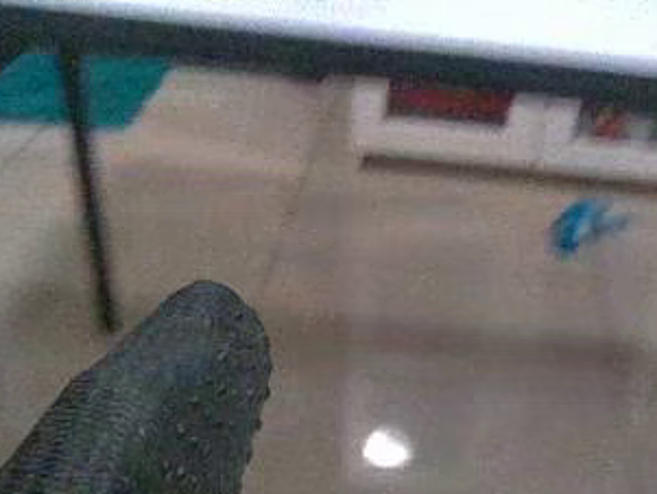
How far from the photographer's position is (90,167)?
114.4cm

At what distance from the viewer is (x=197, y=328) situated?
0.094 m

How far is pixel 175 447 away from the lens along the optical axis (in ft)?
0.257

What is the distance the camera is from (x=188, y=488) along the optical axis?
79 millimetres

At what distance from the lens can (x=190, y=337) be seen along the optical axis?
0.300 ft

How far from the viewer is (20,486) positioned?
2.72 inches

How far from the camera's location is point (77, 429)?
0.246ft

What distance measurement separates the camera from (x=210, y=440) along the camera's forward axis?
8.5cm
